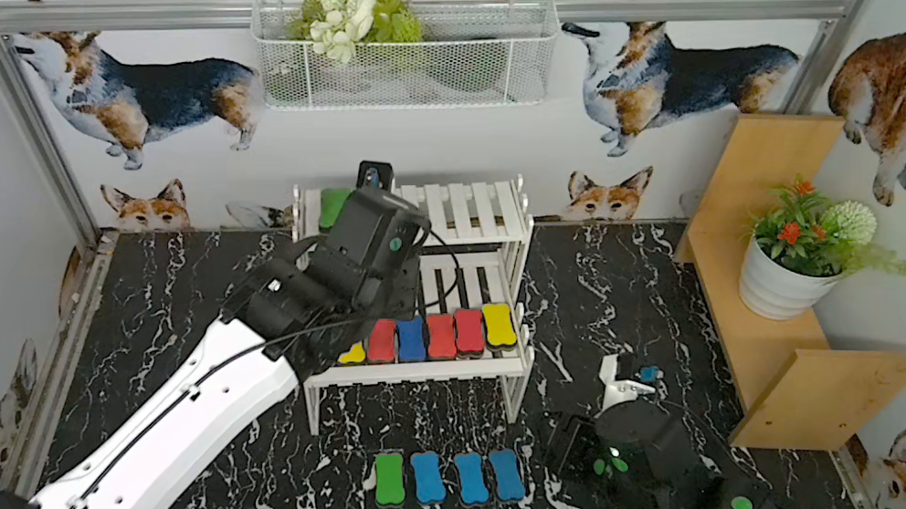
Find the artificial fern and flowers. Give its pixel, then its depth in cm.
(347, 9), 80.7 cm
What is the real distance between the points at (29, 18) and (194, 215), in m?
0.421
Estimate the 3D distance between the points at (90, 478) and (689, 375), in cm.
89.0
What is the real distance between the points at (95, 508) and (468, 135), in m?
0.871
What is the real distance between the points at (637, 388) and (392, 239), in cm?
33.1
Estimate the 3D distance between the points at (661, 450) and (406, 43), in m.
0.567
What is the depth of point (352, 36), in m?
0.814
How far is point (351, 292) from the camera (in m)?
0.527
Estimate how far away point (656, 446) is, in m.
0.568
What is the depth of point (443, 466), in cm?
94.6
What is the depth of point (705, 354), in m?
1.069
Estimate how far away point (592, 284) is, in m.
1.159
